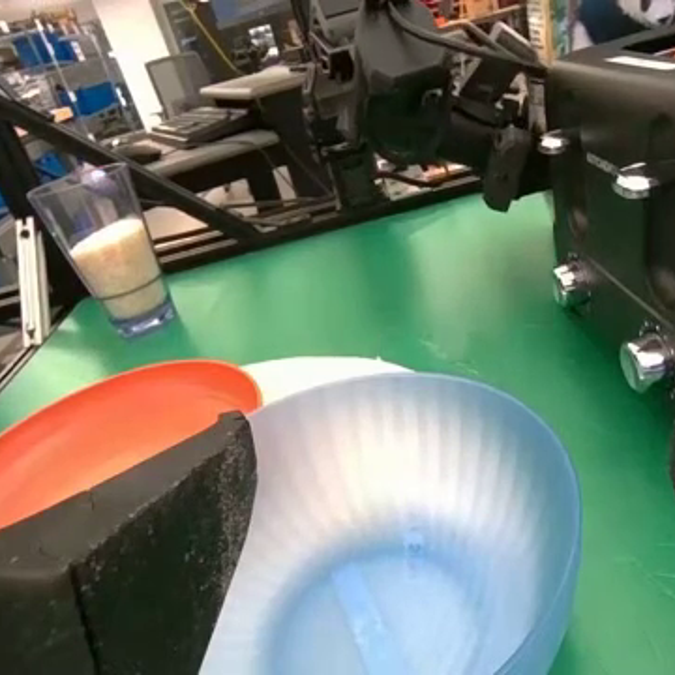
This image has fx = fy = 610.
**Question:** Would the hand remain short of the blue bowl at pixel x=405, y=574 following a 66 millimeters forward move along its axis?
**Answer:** yep

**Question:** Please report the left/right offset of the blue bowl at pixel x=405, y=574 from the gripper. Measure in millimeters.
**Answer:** 9 millimeters left

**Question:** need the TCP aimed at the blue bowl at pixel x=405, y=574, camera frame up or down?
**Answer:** down

